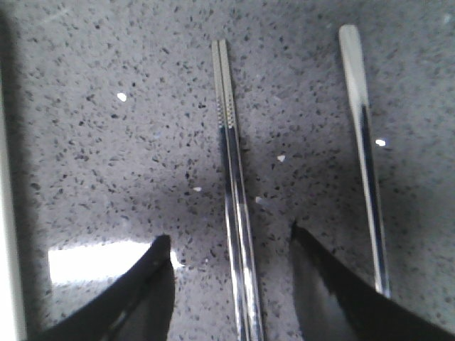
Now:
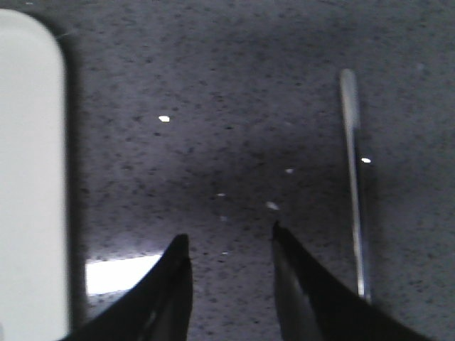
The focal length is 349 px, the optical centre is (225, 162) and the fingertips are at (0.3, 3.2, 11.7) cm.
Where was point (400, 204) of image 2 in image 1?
[429, 198]
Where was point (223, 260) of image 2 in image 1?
[205, 269]
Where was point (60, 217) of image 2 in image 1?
[3, 219]
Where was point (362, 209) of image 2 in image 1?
[378, 206]
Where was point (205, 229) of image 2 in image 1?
[180, 231]
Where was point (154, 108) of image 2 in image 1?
[109, 84]
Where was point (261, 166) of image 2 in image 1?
[246, 153]
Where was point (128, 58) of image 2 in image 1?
[73, 25]
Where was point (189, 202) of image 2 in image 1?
[159, 198]
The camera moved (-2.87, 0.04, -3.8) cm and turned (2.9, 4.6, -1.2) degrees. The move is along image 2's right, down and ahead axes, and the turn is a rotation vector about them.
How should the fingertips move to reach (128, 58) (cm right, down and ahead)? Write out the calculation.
Same point in image 1: (73, 25)
Lens distortion: small
With the camera's turn undone = (73, 25) rotated by (-2.9, -4.6, 1.2) degrees = (45, 37)
Parallax in x = 45 - 128 = -83 px
Pixels from centre = 45 - 225 = -180 px
Depth = (focal length · move right - pixels from centre · move ahead) / parallax = (349 · (-2.87) - (-180) · (-3.8)) / (-83) = (-1001.63 - 684) / (-83) = -1685.63 / (-83) = 20.3 cm
Right of the camera = (x - centre x) · depth / focal length = (128 - 225) · 20.3 / 349 = -5.6 cm
Down from the camera = (y - centre y) · depth / focal length = (58 - 162) · 20.3 / 349 = -6.0 cm
Offset = (right, down, depth) - fingertips = (-5.6, -6.0, 20.3) - (0.3, 3.2, 11.7) = (-5.9, -9.2, 8.6) cm
Between the fingers? no
